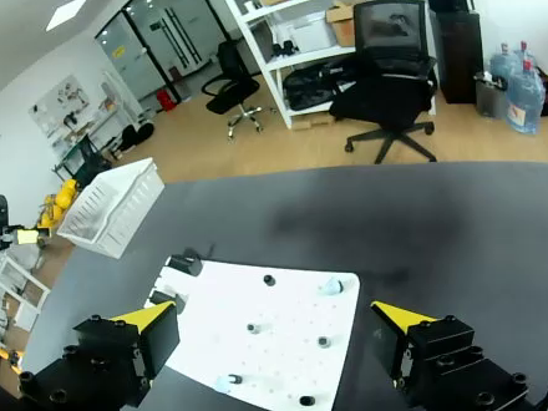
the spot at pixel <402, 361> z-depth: 3 inches
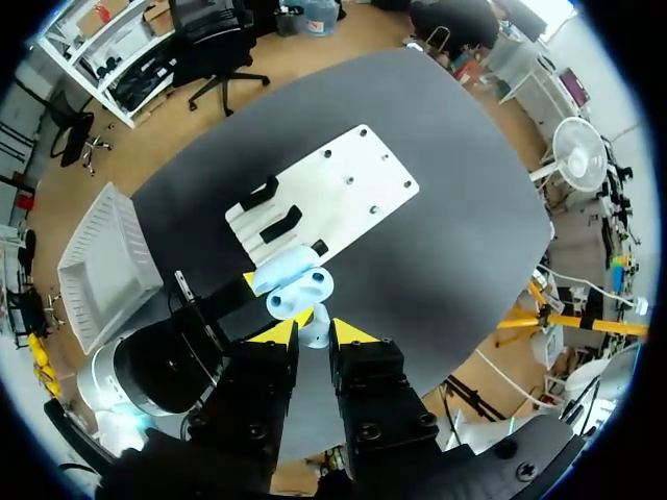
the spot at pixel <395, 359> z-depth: 3 inches
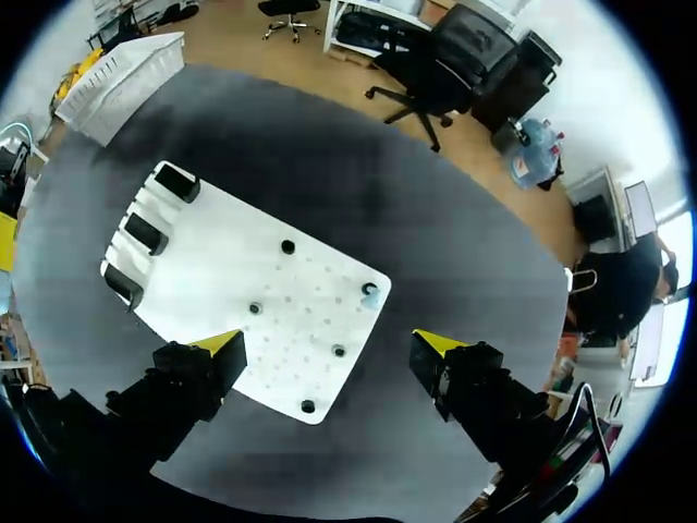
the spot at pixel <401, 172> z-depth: 10 inches
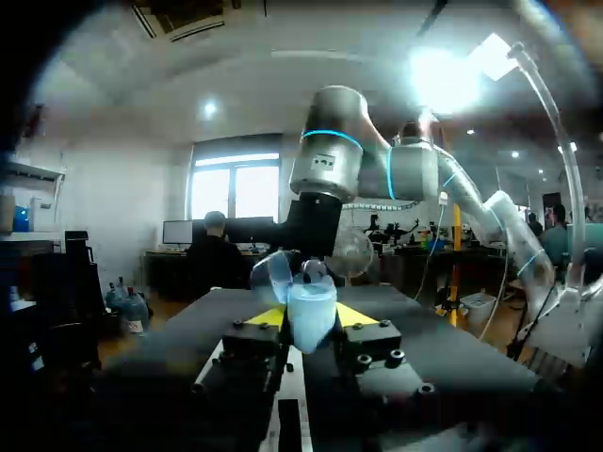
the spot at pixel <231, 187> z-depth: 113 inches
